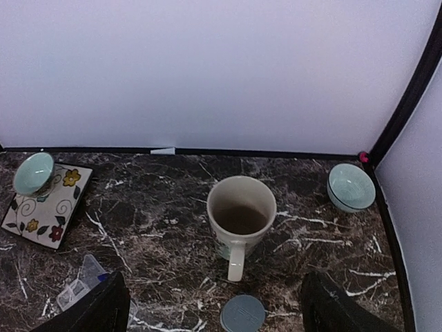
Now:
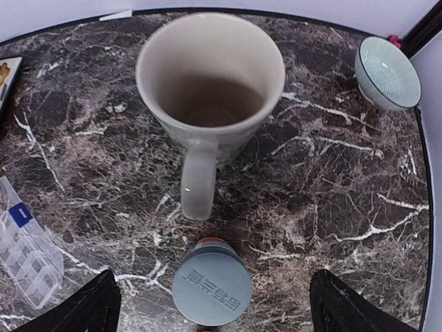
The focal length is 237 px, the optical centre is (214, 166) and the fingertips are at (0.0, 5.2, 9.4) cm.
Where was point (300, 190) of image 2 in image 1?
[293, 272]
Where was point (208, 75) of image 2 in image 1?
[236, 205]
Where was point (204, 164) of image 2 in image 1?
[239, 251]
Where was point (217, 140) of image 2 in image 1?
[245, 240]
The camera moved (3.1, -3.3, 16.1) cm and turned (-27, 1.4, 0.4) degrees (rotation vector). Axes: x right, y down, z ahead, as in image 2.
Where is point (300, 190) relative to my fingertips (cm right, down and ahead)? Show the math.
Match in image 1: (293, 272)
Lens distortion: too large to triangulate
Estimated depth ≈ 25.8 cm
Right of the camera ≈ 9.9 cm
Down from the camera ≈ 2.7 cm
Offset = (right, down, depth) − fingertips = (9.9, 2.7, 25.8) − (0.0, 5.2, 9.4) = (9.9, -2.5, 16.4) cm
Between the fingers? no
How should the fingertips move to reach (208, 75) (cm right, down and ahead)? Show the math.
Match in image 1: (236, 205)
Lens distortion: small
Without the rotation = (236, 205) rotated by (27, -1.4, -0.4) degrees = (231, 90)
Parallax in x = 231 − 208 = 23 px
Pixels from centre = 231 − 214 = 17 px
Depth = (focal length × move right − pixels from centre × move ahead) / parallax = (237 × 3.1 − 17 × 16.1) / 23 = (734.7 − 273.7) / 23 = 461 / 23 = 20.0 cm
Right of the camera ≈ -0.5 cm
Down from the camera ≈ -8.1 cm
Offset = (right, down, depth) − fingertips = (-0.5, -8.1, 20.0) − (0.0, 5.2, 9.4) = (-0.5, -13.3, 10.6) cm
Between the fingers? no
